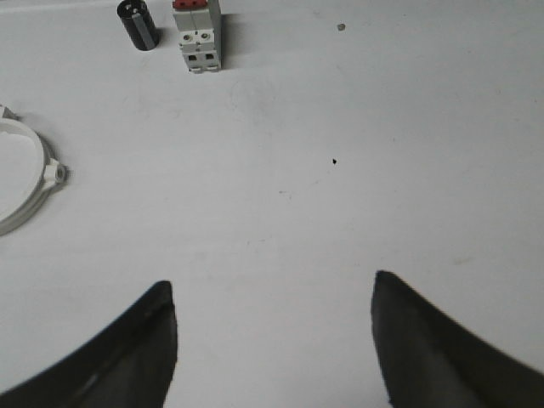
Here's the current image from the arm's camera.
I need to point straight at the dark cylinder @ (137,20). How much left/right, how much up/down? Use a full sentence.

To center the dark cylinder @ (137,20) on the tool axis, the gripper moves 5.5 inches to the left and 3.4 inches up.

